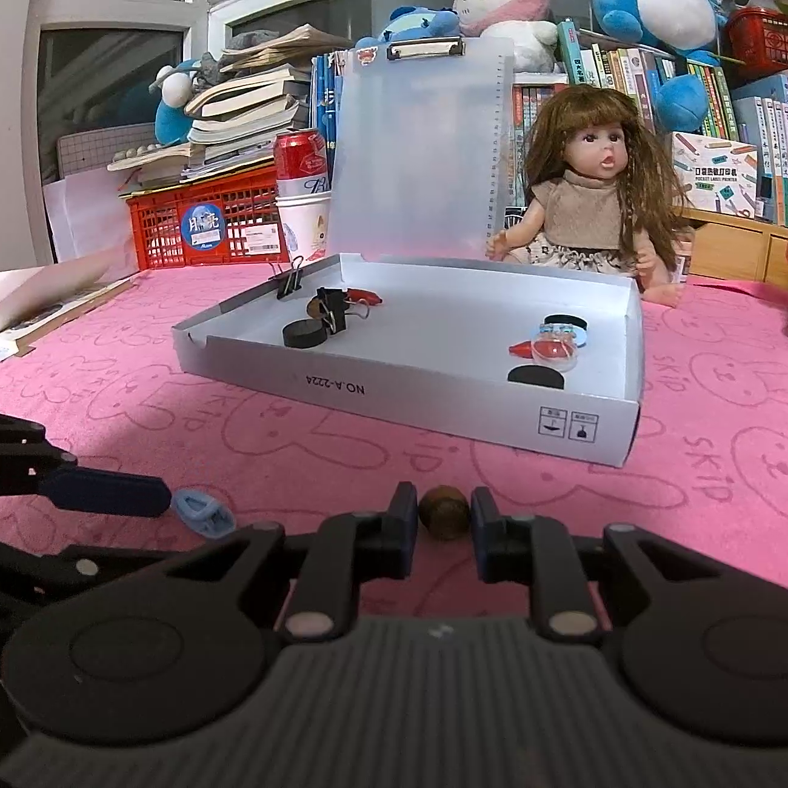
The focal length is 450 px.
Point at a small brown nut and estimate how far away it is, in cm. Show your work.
Location: (442, 510)
Edges: (444, 485), (444, 540)
Apparent size = 540 − 485 = 55 px
Actual size ≈ 1.9 cm
Distance = focal length × actual size / apparent size = 450 × 1.9 / 55 = 15.5 cm
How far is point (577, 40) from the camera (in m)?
0.448
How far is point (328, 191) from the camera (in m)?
0.519
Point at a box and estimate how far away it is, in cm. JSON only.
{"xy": [715, 171], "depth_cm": 43.4}
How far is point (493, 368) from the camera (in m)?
0.283
